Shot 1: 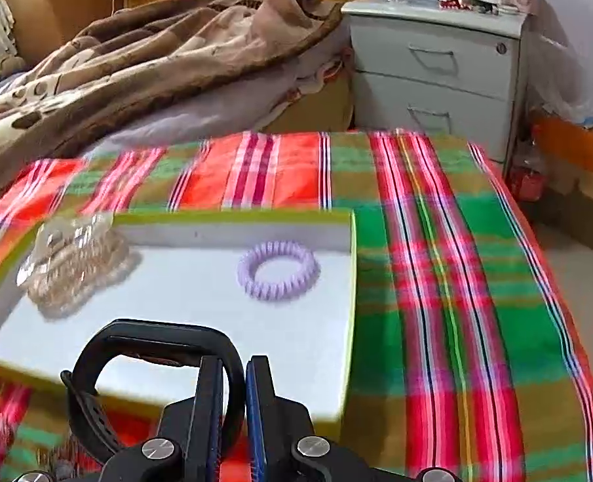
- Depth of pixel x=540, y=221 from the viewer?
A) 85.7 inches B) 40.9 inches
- B
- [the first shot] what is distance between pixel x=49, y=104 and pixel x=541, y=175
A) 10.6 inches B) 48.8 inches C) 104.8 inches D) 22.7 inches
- B
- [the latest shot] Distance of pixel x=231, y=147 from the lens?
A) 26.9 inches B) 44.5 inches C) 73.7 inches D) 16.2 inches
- D
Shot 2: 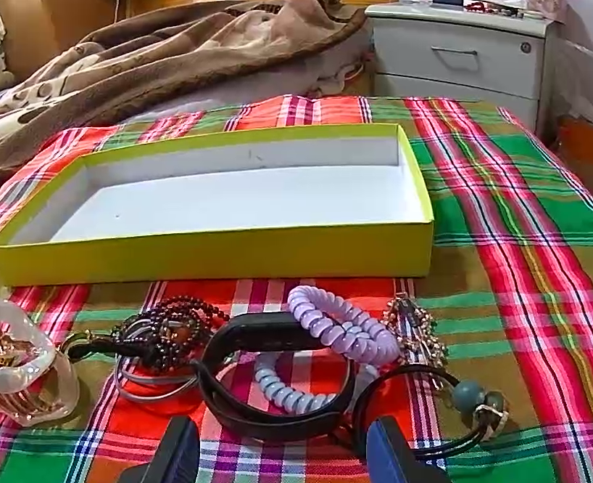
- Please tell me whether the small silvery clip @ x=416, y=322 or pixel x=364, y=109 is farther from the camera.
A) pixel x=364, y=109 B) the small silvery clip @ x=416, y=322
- A
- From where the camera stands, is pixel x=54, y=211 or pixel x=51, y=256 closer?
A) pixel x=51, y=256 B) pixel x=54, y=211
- A
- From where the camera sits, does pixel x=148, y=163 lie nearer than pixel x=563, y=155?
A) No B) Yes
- B
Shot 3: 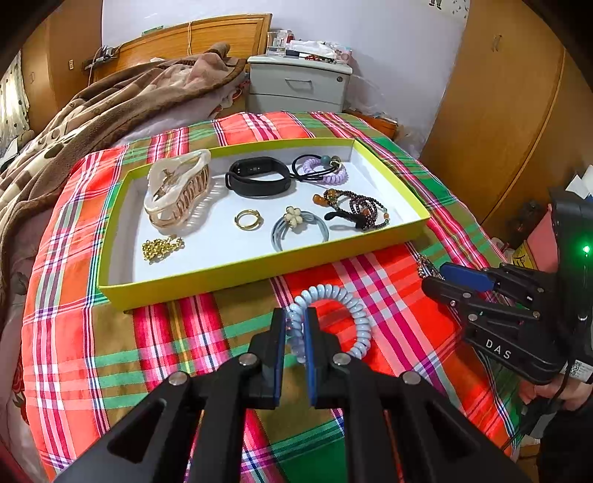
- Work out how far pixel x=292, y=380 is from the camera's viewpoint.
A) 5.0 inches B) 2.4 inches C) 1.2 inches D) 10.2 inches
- A
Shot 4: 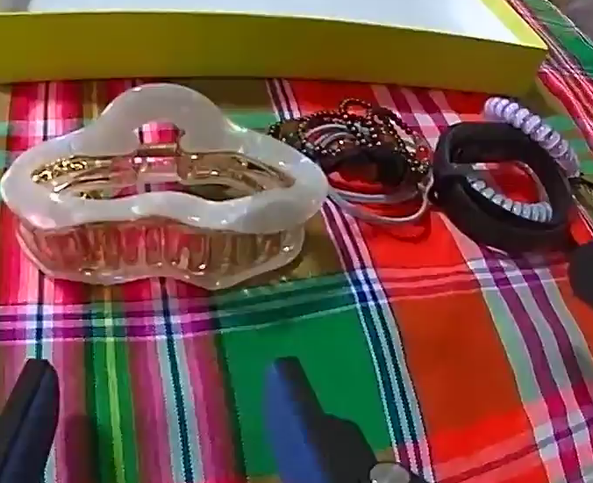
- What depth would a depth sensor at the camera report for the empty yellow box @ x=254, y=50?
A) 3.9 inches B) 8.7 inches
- B
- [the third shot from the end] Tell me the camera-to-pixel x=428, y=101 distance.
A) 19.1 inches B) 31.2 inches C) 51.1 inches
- A
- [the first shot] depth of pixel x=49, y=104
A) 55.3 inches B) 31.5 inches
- B
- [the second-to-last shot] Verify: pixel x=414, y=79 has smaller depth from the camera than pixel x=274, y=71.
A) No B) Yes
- A
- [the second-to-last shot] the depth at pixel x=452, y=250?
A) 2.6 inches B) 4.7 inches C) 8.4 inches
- C
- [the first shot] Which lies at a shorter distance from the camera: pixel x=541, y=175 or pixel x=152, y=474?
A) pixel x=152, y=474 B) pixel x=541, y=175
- A
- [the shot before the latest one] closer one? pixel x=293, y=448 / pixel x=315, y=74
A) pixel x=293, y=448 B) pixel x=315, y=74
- A
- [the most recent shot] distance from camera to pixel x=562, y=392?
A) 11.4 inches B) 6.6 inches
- B
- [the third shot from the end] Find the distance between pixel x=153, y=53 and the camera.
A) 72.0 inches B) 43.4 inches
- B
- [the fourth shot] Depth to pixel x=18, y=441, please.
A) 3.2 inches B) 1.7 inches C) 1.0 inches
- A
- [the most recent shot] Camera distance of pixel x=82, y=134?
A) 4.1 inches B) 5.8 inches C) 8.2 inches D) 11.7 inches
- B
